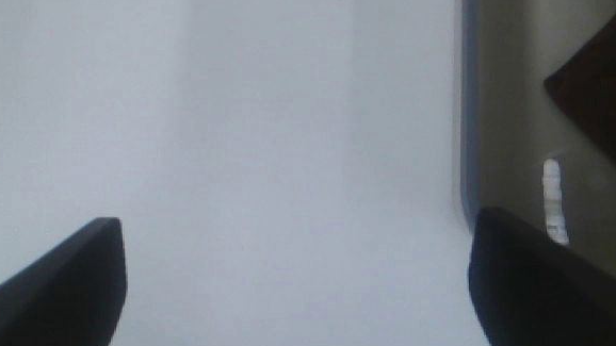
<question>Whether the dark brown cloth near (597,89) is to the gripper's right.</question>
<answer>yep</answer>
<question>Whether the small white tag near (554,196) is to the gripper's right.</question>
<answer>yep</answer>
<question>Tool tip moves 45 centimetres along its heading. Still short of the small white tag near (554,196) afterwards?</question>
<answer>nope</answer>
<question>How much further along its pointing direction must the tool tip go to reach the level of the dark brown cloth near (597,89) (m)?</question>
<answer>0.313</answer>
